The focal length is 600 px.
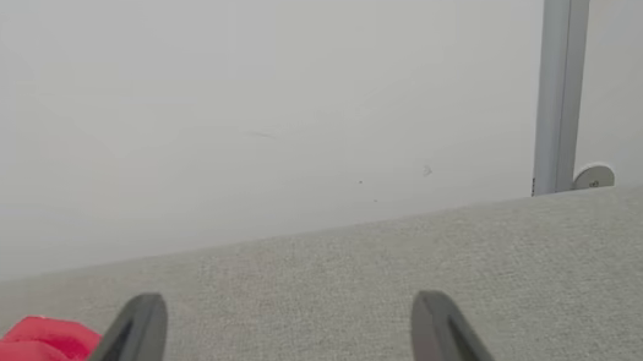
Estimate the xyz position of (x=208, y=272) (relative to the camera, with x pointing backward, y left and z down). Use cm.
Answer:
(-40.0, 7.5, 6.1)

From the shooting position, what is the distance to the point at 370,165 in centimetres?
58.9

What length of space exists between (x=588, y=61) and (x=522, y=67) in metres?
0.103

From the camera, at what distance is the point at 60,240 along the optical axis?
57.9 centimetres

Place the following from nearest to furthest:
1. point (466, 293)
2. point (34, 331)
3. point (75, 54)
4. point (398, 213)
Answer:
point (34, 331)
point (466, 293)
point (75, 54)
point (398, 213)

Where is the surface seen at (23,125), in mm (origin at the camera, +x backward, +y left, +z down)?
(-525, 264, -49)

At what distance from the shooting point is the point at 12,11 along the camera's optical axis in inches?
19.03

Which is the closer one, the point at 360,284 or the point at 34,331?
the point at 34,331

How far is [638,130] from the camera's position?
0.662 metres

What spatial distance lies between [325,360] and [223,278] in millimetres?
109

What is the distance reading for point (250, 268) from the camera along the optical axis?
400mm

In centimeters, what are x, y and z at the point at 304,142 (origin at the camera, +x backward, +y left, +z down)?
(-56.9, 1.7, -3.5)

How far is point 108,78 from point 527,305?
0.380 meters

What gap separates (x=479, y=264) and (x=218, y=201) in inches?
11.31

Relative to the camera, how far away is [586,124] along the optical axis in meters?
0.655

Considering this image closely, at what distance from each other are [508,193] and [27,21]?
46.7cm

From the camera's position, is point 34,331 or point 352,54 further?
point 352,54

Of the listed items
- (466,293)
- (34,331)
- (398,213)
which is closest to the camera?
(34,331)

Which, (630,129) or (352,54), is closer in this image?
(352,54)

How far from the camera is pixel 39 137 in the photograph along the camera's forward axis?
533 mm

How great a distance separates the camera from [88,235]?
582 millimetres

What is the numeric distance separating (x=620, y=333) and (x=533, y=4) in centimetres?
32.1

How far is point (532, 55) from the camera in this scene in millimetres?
559
